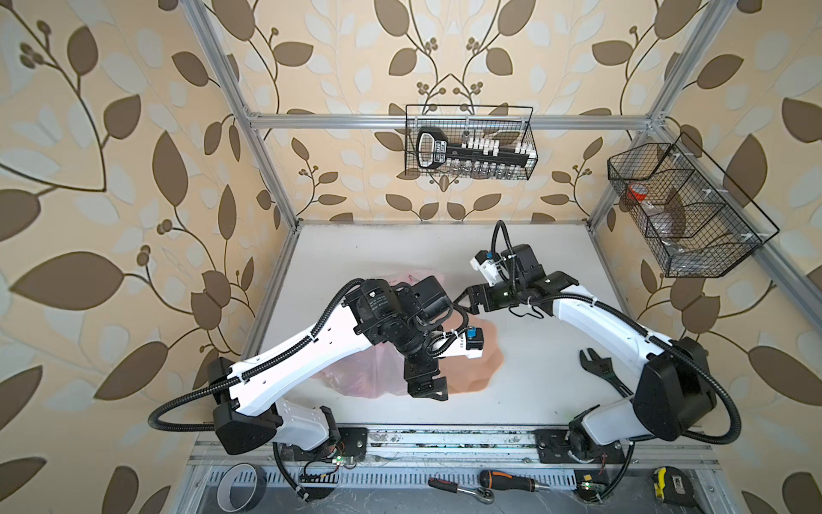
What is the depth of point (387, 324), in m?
0.427
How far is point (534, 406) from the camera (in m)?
0.816
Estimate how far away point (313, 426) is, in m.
0.588
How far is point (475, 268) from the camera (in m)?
0.780
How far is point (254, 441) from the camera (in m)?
0.430
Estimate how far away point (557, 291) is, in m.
0.587
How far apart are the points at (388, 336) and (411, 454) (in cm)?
47.5
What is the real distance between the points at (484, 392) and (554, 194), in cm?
76.1
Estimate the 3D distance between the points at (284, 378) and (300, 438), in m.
0.253
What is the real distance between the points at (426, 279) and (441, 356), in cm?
12.8
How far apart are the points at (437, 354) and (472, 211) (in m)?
0.805
